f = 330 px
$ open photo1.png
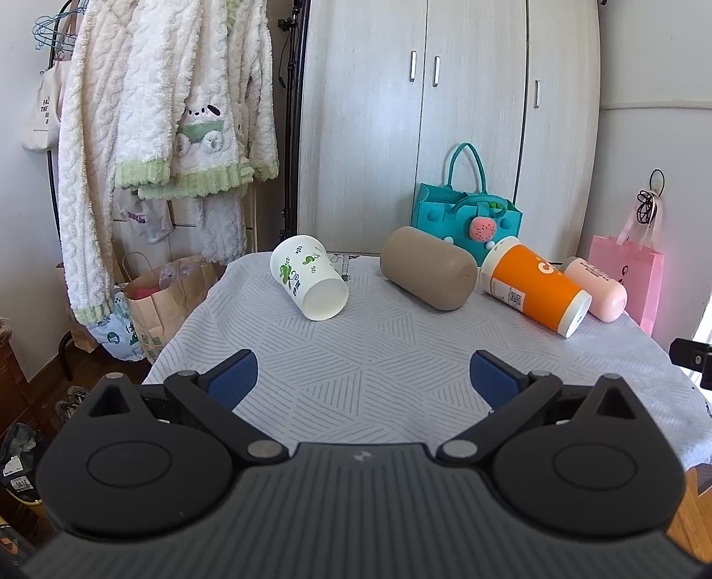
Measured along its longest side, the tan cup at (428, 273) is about 5 inches.
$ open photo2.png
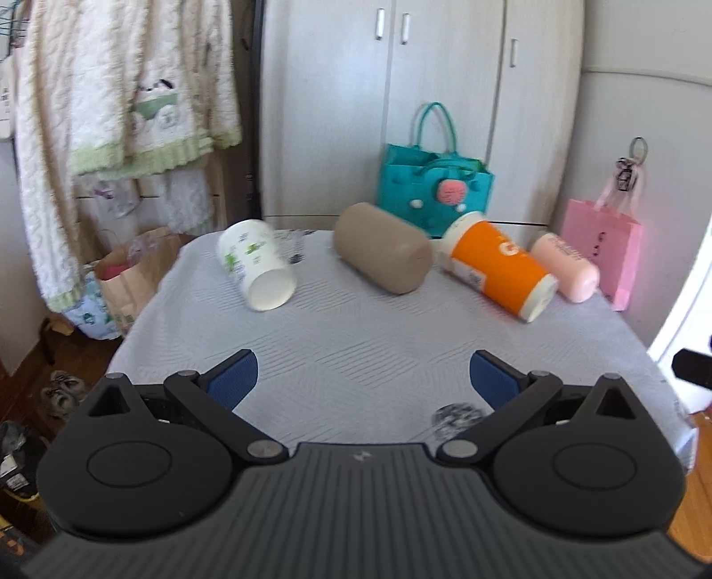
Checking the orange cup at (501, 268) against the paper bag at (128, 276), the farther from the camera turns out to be the paper bag.
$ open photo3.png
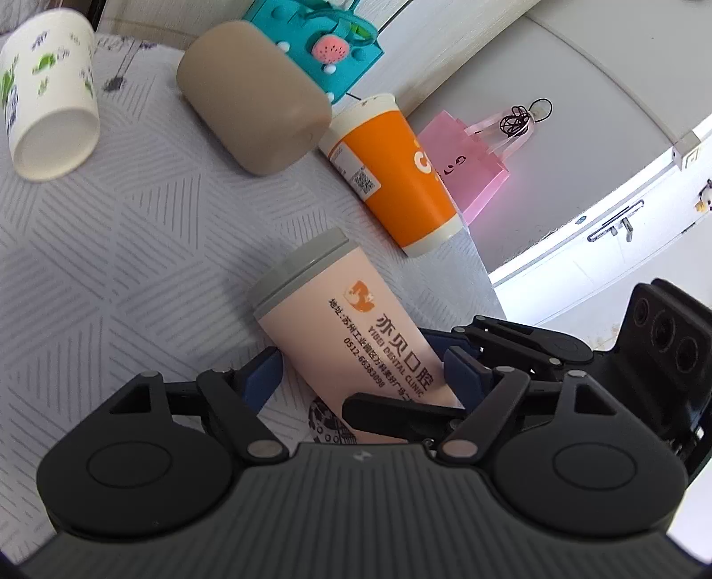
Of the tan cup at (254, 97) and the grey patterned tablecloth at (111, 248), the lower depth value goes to the grey patterned tablecloth.
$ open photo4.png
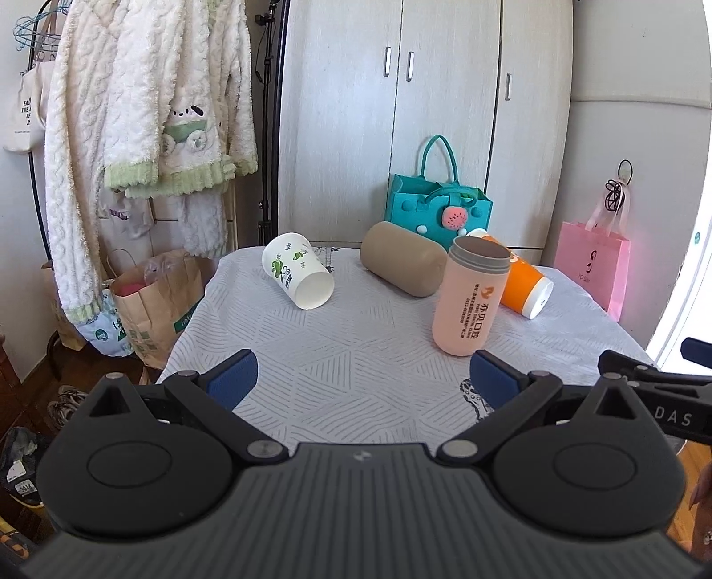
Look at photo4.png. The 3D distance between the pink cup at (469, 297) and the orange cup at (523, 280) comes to 6 inches.
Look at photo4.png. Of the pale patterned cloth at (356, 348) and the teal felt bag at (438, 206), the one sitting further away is the teal felt bag.
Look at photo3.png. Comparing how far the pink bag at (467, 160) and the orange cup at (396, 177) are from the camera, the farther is the pink bag.
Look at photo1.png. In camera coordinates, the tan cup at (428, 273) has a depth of 14 inches.
